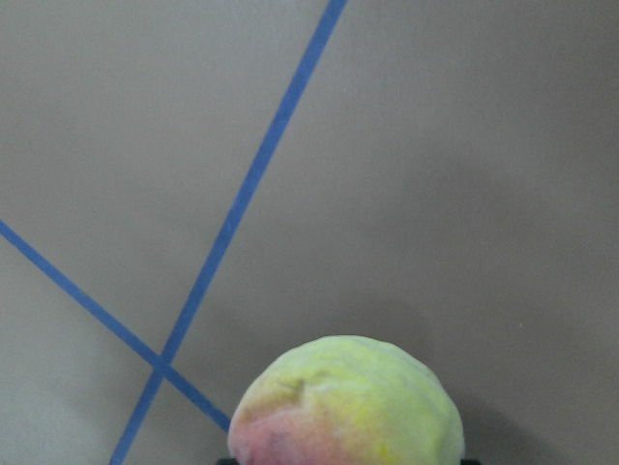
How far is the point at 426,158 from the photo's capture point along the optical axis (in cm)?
24.4

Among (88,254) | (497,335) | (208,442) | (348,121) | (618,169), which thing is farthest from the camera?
(88,254)

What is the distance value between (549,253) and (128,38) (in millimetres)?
304

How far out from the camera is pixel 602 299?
215 mm

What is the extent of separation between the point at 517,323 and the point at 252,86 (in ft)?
0.674

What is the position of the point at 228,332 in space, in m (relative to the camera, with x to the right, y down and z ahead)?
(-0.053, 0.067, 0.294)

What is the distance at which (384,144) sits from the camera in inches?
9.91

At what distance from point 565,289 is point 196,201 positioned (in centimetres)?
22.2

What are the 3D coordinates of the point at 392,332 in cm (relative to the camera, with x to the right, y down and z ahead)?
(4.7, 5.8, 25.3)

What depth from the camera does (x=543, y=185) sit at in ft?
0.732

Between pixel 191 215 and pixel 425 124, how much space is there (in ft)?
0.531

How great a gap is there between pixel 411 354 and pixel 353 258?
0.062 m

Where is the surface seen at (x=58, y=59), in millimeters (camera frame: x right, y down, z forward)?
(-193, -132, 342)

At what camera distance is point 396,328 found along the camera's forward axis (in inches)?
9.94

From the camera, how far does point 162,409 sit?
1.037ft

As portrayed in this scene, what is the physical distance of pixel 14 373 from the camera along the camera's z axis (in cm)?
37.3

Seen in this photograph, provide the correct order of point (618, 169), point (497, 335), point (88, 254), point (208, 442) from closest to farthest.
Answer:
point (618, 169), point (497, 335), point (208, 442), point (88, 254)

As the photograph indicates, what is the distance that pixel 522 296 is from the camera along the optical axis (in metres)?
0.228

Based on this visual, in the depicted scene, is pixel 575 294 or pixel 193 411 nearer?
pixel 575 294

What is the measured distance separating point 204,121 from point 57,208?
0.148 meters

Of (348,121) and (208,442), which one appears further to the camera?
(208,442)

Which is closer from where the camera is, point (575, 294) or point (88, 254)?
point (575, 294)

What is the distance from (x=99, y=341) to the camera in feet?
1.103
